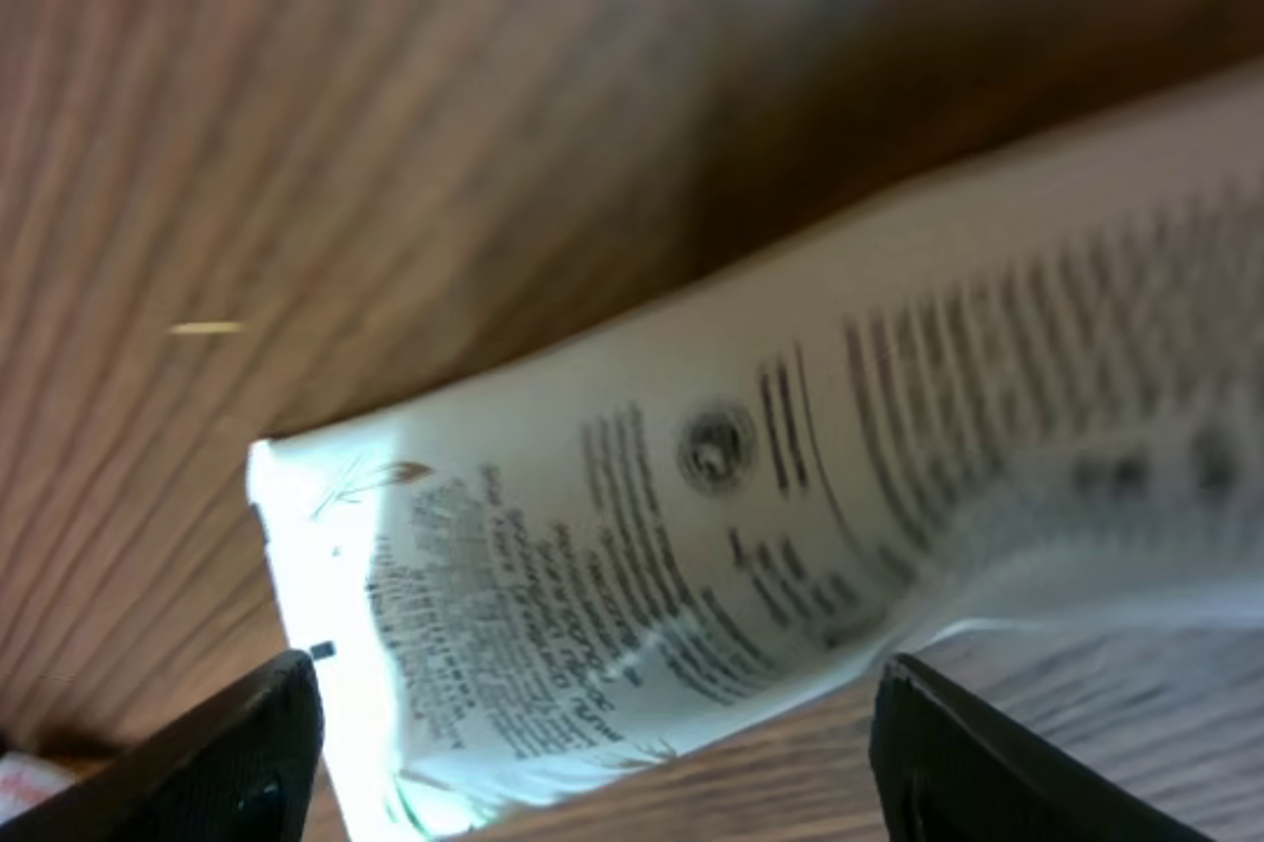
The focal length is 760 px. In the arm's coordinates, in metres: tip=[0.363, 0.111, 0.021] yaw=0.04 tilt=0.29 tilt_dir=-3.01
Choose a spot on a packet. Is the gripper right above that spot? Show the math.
Packet: at (977, 419)
Going straight down, the gripper lands at: (652, 544)
Gap right in the image ≈ 0.039 m
Gap up in the image ≈ 0.035 m
Image right, in the arm's axes = (cos(yaw), sin(yaw)) = (cos(0.04), sin(0.04)) = (0.999, 0.040)
Image up, in the arm's axes = (-sin(yaw), cos(yaw)) = (-0.040, 0.999)
Move = gap right × image right + gap up × image up = 0.039 × (0.999, 0.040) + 0.035 × (-0.040, 0.999) = (0.038, 0.037) m
Goal = tip + move = (0.363, 0.111) + (0.038, 0.037) = (0.401, 0.148) m
Length of the move = √(0.038² + 0.037²) = 0.053 m
Lined up (within 0.02 m)? 0.053 ≥ 0.02, so no
